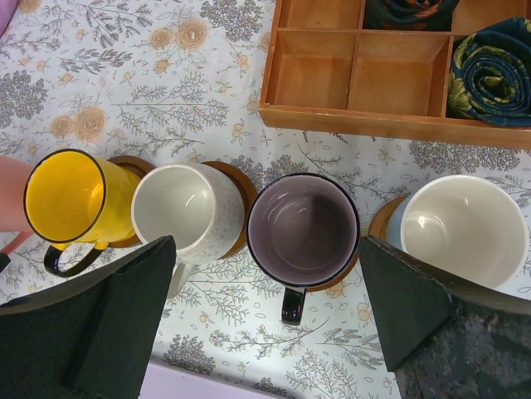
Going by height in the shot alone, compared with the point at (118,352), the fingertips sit higher.
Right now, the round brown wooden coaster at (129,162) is 0.29 m from the gripper tips.
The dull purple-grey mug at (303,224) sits 0.19 m from the gripper's fingertips.
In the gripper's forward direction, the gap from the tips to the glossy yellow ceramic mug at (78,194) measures 0.15 m.
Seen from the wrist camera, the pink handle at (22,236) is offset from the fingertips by 0.29 m left.
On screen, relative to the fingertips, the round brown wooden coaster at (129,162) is higher.
